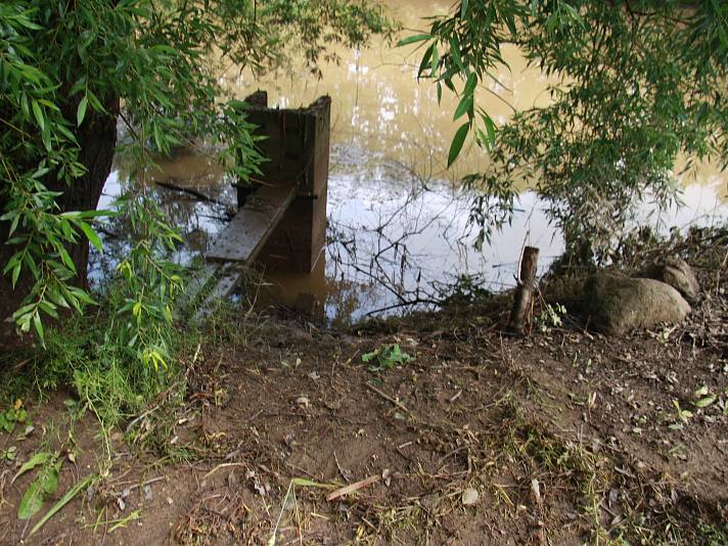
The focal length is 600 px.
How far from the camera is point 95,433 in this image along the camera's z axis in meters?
2.36

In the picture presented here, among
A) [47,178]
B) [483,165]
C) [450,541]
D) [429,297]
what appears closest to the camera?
[450,541]

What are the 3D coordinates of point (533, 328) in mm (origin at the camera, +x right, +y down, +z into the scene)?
(1004, 331, 3586)

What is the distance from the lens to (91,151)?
8.93 feet

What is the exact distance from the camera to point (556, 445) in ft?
8.35

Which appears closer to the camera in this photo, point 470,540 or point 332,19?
point 470,540

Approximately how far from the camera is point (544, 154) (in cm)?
491

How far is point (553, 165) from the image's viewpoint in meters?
4.82

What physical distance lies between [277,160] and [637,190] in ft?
10.2

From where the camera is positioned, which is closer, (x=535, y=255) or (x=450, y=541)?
(x=450, y=541)

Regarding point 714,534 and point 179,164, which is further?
point 179,164

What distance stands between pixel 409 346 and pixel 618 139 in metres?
2.32

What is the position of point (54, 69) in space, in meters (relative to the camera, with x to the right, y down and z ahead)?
(-0.96, -0.63, 1.85)

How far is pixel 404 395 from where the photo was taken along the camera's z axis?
288 cm

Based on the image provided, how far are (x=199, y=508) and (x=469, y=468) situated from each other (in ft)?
3.46

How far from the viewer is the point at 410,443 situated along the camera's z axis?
2.56 metres

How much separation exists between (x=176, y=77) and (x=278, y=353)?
63.2 inches

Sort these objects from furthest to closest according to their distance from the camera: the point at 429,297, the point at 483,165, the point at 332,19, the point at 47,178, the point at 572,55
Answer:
the point at 483,165 → the point at 332,19 → the point at 429,297 → the point at 572,55 → the point at 47,178

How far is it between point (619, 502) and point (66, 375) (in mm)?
2282

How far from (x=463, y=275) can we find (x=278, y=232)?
6.42 ft

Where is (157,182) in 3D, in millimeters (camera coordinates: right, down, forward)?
(-2252, -988, 6509)

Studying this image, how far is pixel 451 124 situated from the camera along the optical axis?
10267 mm

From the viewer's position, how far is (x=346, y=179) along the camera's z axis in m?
8.55
